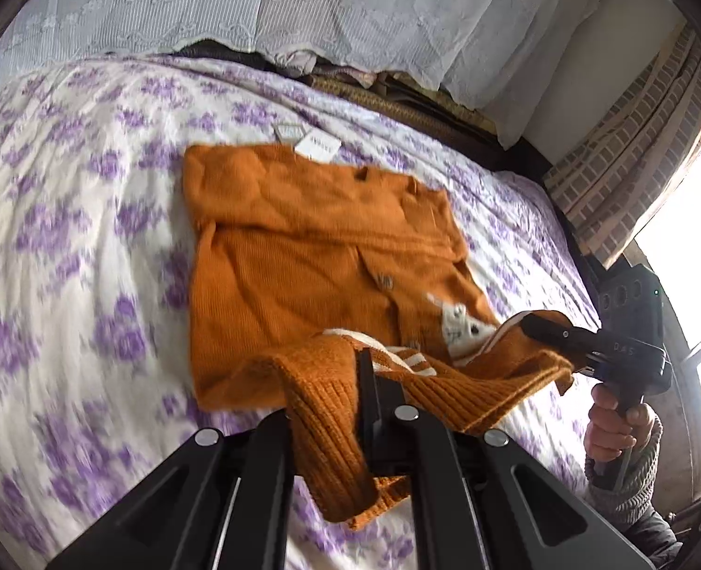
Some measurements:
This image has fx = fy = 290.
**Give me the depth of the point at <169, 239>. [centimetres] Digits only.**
18.3

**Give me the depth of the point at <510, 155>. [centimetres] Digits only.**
83.1

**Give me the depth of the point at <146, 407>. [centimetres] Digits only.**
11.9

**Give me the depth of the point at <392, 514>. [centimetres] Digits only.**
13.8

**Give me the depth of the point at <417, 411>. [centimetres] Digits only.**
8.0

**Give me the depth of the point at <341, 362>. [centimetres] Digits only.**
9.7

